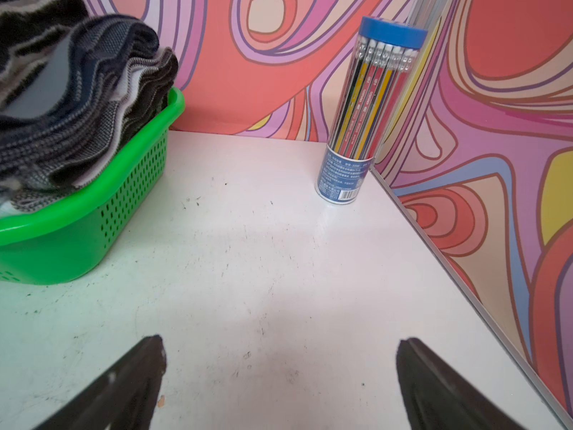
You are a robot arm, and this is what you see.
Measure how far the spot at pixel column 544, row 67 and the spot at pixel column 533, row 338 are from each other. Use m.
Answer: About 0.277 metres apart.
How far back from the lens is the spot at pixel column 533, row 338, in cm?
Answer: 27.1 centimetres or so.
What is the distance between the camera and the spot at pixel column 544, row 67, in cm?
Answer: 25.8 centimetres or so.
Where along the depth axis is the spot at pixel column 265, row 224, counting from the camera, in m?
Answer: Approximately 0.308 metres.
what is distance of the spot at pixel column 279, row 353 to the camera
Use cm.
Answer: The depth is 20.4 centimetres.
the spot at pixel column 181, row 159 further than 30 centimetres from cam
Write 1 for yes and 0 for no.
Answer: 1
